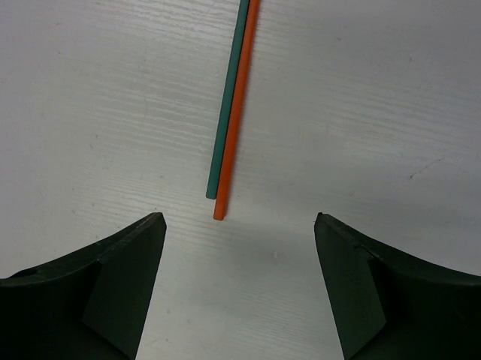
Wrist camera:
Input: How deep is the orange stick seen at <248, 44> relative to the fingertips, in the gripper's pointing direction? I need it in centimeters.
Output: around 8.6 centimeters
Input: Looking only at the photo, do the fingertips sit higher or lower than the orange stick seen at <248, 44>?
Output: lower
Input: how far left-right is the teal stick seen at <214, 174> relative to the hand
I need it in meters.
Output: 0.015 meters to the left
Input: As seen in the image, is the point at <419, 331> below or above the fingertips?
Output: below
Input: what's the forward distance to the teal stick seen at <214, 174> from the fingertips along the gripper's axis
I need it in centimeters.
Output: around 4.3 centimeters
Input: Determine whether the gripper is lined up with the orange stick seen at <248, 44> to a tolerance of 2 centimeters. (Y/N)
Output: N
